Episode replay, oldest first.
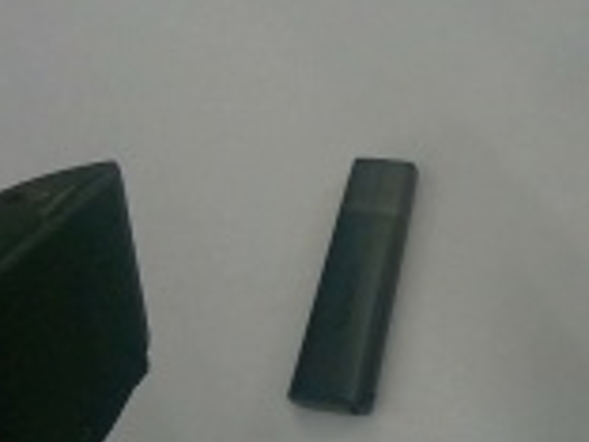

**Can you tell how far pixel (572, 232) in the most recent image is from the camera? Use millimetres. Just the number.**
184

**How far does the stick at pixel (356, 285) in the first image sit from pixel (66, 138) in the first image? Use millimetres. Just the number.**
98

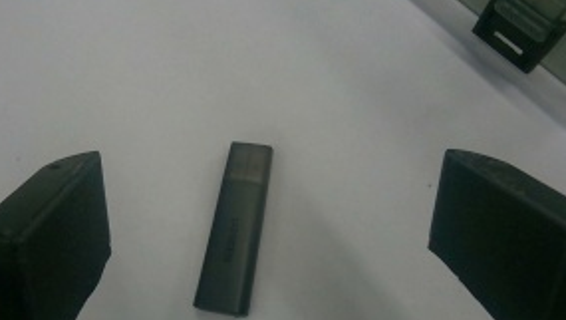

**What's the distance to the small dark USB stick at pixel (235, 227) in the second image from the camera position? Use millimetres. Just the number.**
145

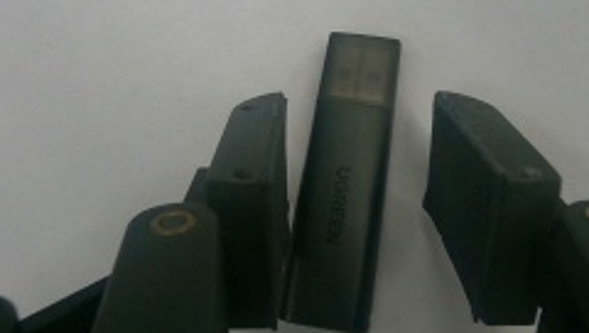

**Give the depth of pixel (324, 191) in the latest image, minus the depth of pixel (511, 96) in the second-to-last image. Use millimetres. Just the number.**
-66

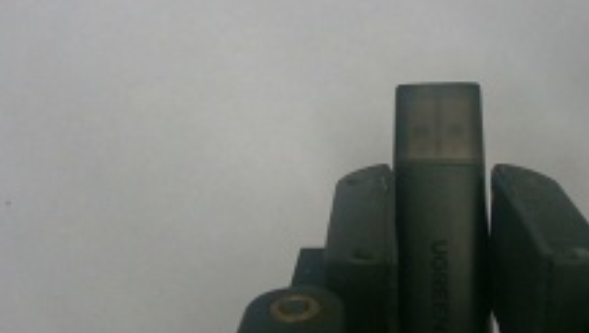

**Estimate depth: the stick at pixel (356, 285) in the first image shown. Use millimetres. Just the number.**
186

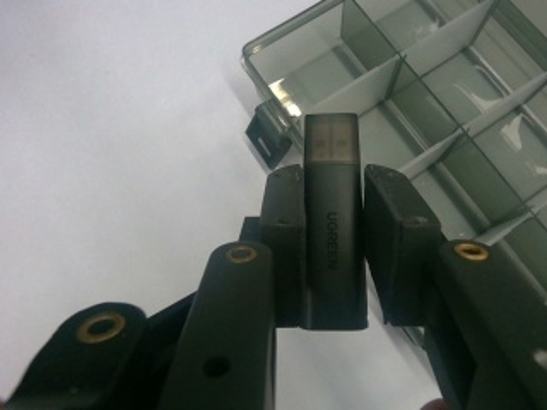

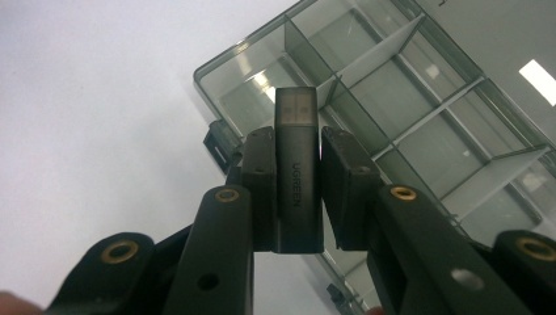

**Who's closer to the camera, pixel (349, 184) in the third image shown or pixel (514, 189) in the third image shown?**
pixel (514, 189) in the third image shown

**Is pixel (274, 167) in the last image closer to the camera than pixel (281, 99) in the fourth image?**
Yes

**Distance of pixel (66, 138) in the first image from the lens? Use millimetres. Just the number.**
240

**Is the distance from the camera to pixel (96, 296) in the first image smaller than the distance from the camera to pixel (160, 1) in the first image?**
Yes

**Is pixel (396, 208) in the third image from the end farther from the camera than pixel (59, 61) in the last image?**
No

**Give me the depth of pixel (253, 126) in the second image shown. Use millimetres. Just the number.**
170

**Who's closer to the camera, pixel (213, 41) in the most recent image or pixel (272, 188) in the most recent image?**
pixel (272, 188) in the most recent image

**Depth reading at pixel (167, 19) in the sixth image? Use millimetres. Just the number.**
213

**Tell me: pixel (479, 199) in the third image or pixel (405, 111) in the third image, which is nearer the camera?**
pixel (479, 199) in the third image

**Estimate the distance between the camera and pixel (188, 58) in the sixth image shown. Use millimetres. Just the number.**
206

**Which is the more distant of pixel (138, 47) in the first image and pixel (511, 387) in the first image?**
pixel (138, 47) in the first image

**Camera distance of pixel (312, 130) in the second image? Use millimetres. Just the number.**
169

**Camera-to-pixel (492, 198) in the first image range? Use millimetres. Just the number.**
195

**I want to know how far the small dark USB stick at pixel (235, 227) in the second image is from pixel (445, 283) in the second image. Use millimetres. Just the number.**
71

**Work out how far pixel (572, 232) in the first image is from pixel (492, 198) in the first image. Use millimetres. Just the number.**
21

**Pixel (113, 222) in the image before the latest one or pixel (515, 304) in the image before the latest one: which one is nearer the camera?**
pixel (515, 304) in the image before the latest one

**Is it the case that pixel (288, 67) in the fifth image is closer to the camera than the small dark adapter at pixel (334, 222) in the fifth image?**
No

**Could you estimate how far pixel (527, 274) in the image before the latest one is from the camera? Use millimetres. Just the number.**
183

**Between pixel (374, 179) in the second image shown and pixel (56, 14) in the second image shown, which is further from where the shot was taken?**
pixel (56, 14) in the second image shown

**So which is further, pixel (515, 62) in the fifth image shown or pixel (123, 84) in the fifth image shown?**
pixel (123, 84) in the fifth image shown

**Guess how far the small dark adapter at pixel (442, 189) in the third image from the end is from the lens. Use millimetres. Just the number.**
94

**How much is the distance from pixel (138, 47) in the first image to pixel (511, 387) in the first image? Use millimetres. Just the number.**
145

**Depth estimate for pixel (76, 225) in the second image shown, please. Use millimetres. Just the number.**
81

